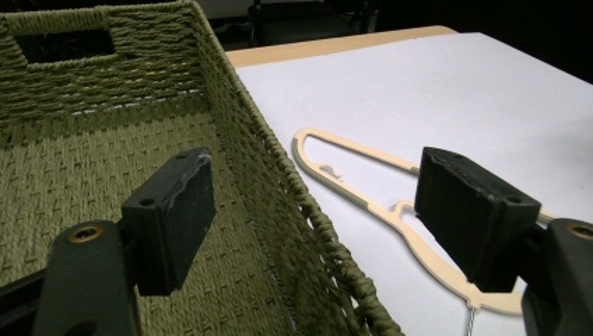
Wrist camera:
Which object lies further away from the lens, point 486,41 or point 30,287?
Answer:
point 486,41
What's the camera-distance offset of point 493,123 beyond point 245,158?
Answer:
18.0 centimeters
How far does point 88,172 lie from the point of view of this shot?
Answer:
29.5 centimeters
